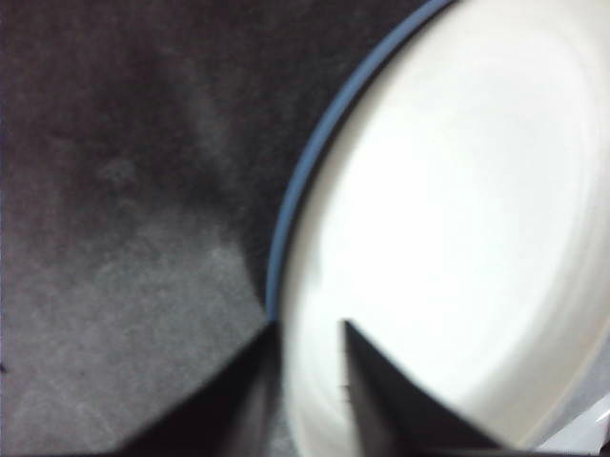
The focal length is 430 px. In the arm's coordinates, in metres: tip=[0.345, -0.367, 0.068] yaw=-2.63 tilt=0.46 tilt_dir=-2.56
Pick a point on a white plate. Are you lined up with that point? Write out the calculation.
White plate: pixel (452, 232)
Going straight down, the gripper lands at: (275, 289)
Offset right in the picture ~ 0.070 m
Offset up in the picture ~ 0.012 m
Picture right, in the arm's axes = (cos(yaw), sin(yaw)) = (cos(-2.63), sin(-2.63)) = (-0.872, -0.490)
Picture up, in the arm's axes = (-sin(yaw), cos(yaw)) = (0.490, -0.872)
Move = offset right * picture right + offset up * picture up = 0.070 * (-0.872, -0.490) + 0.012 * (0.490, -0.872) = (-0.055, -0.045) m
New position = tip + move = (0.345, -0.367) + (-0.055, -0.045) = (0.290, -0.412) m
Length of the move = sqrt((-0.055)**2 + (-0.045)**2) = 0.071 m
Lined up (within 0.02 m)? 0.071 >= 0.02, so no
